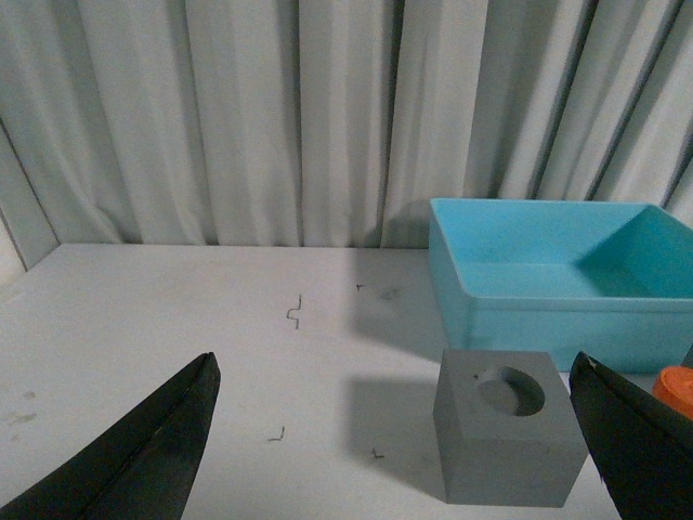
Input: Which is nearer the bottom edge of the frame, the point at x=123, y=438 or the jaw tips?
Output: the point at x=123, y=438
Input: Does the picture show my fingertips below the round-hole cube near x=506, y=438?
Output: no
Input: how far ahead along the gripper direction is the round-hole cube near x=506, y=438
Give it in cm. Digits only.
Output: 11.6
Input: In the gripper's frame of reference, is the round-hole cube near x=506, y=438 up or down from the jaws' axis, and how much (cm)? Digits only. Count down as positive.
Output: +17.6
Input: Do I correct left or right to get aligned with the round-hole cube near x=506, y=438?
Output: right
